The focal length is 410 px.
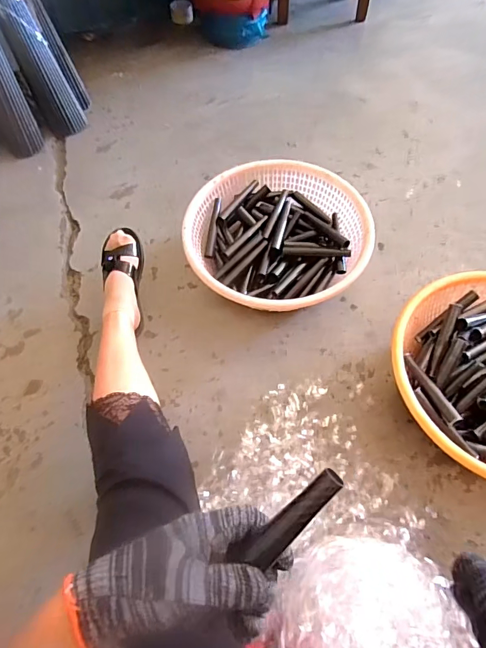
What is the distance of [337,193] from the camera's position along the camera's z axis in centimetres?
94.9

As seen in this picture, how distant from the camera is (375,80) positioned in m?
1.266

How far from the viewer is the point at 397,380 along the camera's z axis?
71.8 centimetres

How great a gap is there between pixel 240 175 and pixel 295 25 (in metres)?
0.891

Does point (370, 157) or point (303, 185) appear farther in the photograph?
point (370, 157)

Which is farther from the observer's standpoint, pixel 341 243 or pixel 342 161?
pixel 342 161

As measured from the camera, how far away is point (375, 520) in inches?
27.34

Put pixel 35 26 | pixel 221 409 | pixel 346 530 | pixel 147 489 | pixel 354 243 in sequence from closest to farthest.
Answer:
pixel 147 489
pixel 346 530
pixel 221 409
pixel 354 243
pixel 35 26

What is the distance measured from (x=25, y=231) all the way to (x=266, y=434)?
804 millimetres

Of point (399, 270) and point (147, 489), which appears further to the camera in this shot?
point (399, 270)

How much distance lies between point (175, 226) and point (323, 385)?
55.1cm

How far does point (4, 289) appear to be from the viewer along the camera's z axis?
97.9 centimetres

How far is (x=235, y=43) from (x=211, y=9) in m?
0.118

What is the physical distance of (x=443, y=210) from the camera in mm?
1041

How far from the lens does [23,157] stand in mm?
1192

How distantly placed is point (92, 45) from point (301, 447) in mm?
1609

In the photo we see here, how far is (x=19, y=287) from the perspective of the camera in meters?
0.980

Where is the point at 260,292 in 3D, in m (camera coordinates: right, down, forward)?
(0.038, -0.068, 0.897)

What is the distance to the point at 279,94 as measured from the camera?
125.8cm

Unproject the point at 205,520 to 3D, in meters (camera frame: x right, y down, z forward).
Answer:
(-0.026, 0.139, 0.288)

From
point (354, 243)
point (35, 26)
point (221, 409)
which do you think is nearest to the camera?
point (221, 409)

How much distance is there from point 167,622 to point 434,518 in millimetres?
621

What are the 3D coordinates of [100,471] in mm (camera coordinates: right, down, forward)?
(-204, 212, 587)
